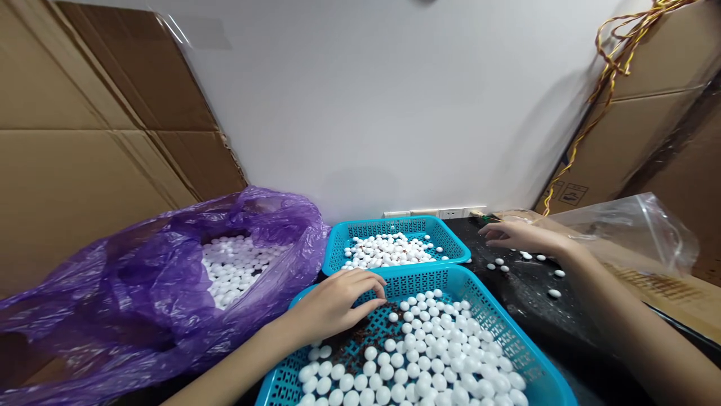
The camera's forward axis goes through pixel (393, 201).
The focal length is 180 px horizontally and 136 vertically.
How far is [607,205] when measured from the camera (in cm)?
35.3

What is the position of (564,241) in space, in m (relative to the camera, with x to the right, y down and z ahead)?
(0.235, 0.073, 0.248)

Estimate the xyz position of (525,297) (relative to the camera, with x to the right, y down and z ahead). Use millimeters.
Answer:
(235, 226, 322)

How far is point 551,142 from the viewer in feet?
1.709

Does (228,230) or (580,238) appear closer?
(228,230)

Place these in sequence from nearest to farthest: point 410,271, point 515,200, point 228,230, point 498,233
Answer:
point 410,271 → point 498,233 → point 228,230 → point 515,200

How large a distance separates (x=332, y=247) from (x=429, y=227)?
266 millimetres

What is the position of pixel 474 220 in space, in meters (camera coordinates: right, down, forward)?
(0.280, 0.087, 0.627)

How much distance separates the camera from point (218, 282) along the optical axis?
339 mm

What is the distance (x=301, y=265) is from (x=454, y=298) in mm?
270

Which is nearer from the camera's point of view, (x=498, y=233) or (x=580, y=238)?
(x=498, y=233)

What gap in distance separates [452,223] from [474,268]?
0.749ft

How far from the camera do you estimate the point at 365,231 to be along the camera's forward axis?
0.489 meters

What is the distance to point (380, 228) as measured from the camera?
493 millimetres

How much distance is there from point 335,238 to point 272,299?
19.3 centimetres

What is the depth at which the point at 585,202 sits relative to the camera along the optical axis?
0.493 m

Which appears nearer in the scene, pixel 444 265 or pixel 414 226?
pixel 444 265

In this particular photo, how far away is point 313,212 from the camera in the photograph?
13.40 inches

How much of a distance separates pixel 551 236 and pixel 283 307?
40.8 cm

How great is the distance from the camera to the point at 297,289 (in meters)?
0.268

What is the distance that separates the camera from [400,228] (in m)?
0.503

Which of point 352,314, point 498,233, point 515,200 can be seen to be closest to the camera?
point 352,314

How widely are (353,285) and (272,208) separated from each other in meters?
0.342
